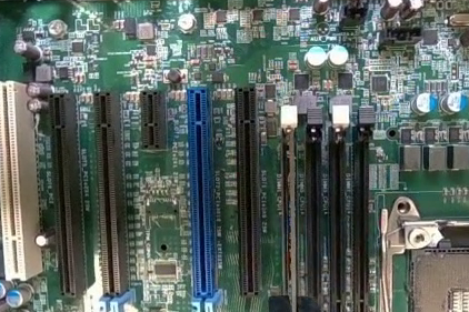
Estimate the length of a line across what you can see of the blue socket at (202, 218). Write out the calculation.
Real size ≈ 9.1 cm
Opposite edges: (198, 88), (205, 300)
Apparent size = √((205 − 198)² + (300 − 88)²) = 212 px
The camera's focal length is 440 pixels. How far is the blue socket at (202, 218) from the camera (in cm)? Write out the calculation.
Distance from the camera = focal length × real size ÷ apparent size = 440 × 9.1 ÷ 212 = 18.9 cm
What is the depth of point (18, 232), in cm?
18.7
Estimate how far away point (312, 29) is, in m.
0.19
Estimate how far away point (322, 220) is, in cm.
19.3
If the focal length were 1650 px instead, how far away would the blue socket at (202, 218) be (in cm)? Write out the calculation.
Distance from the camera = focal length × real size ÷ apparent size = 1650 × 9.1 ÷ 212 = 70.8 cm
